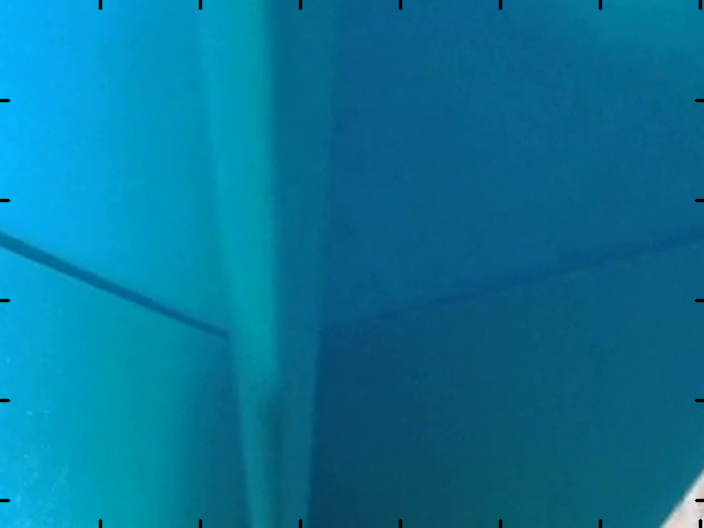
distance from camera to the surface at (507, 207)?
approximately 87 mm
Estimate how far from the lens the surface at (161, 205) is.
approximately 89 mm
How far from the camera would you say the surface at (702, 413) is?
approximately 94 mm
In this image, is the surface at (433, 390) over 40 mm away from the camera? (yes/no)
yes
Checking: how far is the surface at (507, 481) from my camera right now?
approximately 89 mm
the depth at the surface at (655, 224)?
approximately 88 mm
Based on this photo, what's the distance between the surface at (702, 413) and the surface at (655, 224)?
approximately 22 mm
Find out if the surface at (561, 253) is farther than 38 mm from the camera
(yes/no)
yes
